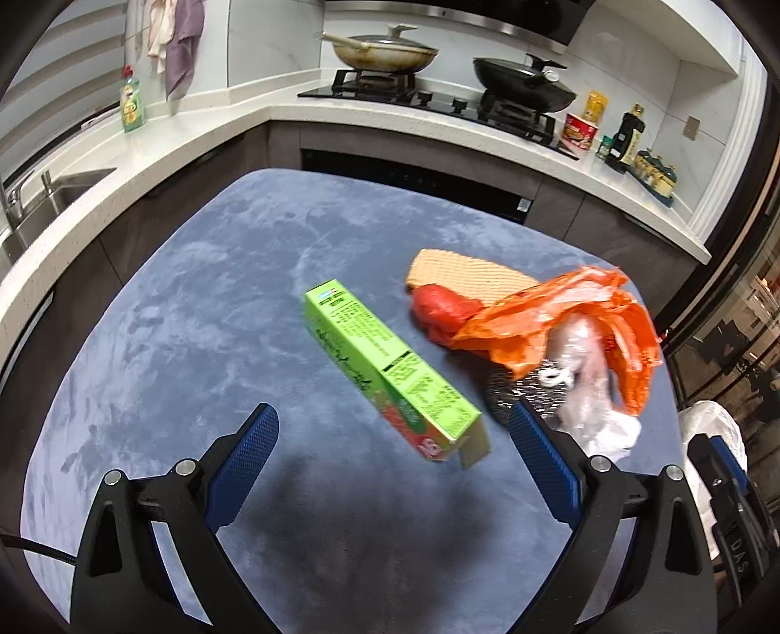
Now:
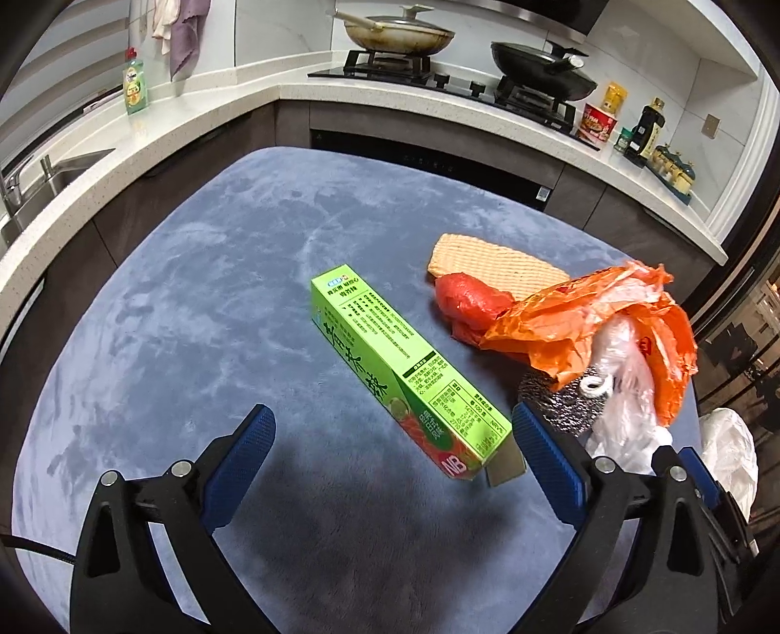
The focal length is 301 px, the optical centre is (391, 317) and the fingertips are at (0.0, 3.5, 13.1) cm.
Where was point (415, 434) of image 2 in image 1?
[396, 422]
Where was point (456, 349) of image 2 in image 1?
[433, 351]
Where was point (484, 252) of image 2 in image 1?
[458, 264]
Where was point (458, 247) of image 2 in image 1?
[434, 260]
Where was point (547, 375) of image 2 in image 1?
[506, 367]
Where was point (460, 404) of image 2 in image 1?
[432, 393]
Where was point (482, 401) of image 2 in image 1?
[450, 391]
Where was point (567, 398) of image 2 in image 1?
[528, 388]
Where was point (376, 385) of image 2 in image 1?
[361, 380]
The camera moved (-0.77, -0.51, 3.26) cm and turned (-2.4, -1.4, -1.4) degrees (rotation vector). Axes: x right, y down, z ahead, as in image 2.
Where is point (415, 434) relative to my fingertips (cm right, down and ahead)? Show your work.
Match in image 1: (396, 422)
Lens distortion: small
Without the rotation = (396, 422) rotated by (2.4, 1.4, 1.4) degrees = (401, 408)
Shift in y = 408 - 434 = -26 px
Pixels from centre = 408 - 317 = 91 px
Depth = (focal length × move down - pixels from centre × move ahead) / shift = (301 × (-0.51) - 91 × 3.26) / (-26) = (-153.51 - 296.66) / (-26) = -450.17 / (-26) = 17.3 cm
Right of the camera ≈ 1.5 cm
Down from the camera ≈ 7.1 cm
Offset = (right, down, depth) - fingertips = (1.5, 7.1, 17.3) - (0.0, 3.5, 13.1) = (1.5, 3.6, 4.2) cm
Between the fingers? no
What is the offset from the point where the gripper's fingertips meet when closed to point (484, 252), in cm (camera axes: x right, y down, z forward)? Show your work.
Match in image 1: (458, 264)
Lens distortion: too large to triangulate
Estimated depth ≈ 26.0 cm
Right of the camera ≈ 8.5 cm
Down from the camera ≈ -5.9 cm
Offset = (right, down, depth) - fingertips = (8.5, -5.9, 26.0) - (0.0, 3.5, 13.1) = (8.5, -9.4, 12.9) cm
Between the fingers? no
